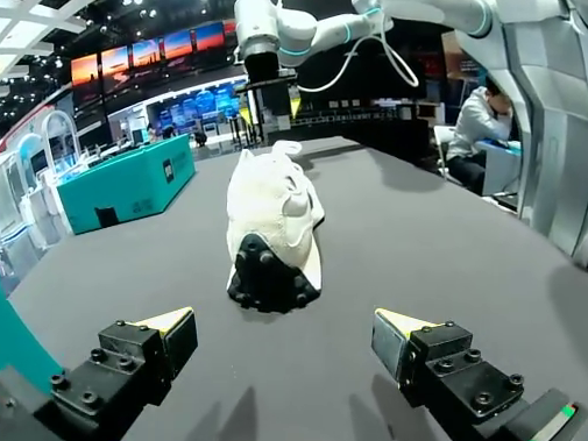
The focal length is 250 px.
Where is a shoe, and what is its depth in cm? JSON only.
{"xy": [274, 207], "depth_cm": 18.9}
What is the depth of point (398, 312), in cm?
18.6
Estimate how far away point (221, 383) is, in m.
0.146
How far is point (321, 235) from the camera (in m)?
0.319
